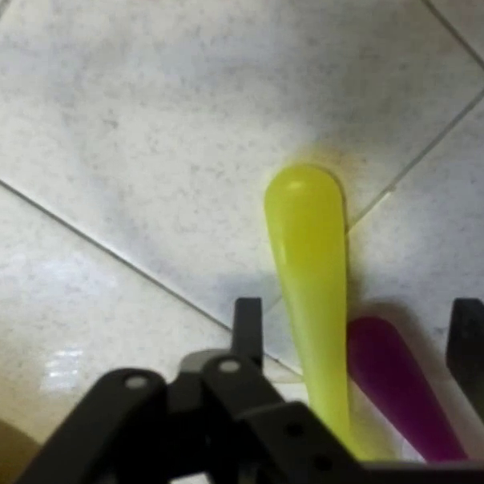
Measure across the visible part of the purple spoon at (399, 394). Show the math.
Real size ≈ 1.9 cm
Edge pixels: (376, 407), (425, 380)
Size in pixels = √((425 − 376)² + (407 − 380)²) = 56 px
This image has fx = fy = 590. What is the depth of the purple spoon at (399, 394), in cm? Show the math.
Depth = focal length × real size / size in pixels = 590 × 1.9 / 56 = 20.0 cm
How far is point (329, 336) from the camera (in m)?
0.182
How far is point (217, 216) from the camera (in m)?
0.169
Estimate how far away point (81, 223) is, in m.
0.167
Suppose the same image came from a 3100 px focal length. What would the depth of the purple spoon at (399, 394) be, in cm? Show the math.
Depth = focal length × real size / size in pixels = 3100 × 1.9 / 56 = 105.2 cm
